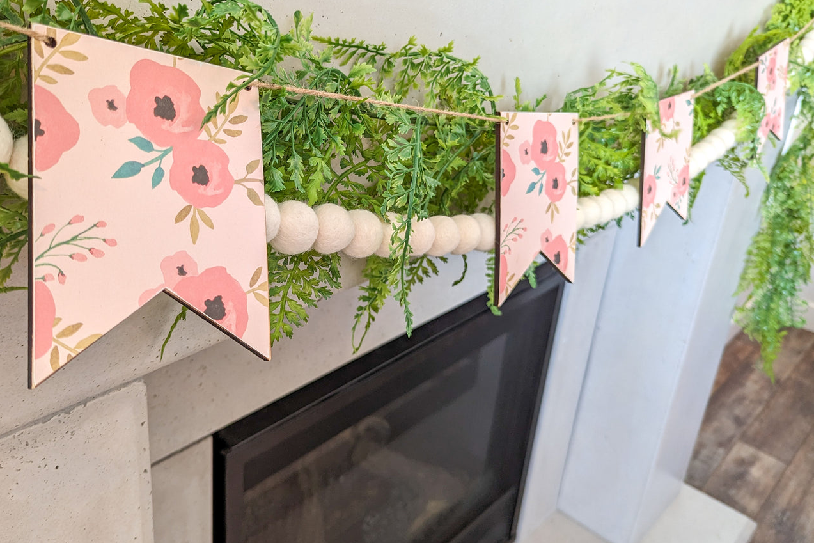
To grasp the pink floral pennant flag at (x=139, y=194), the gripper must open about 84 mm.
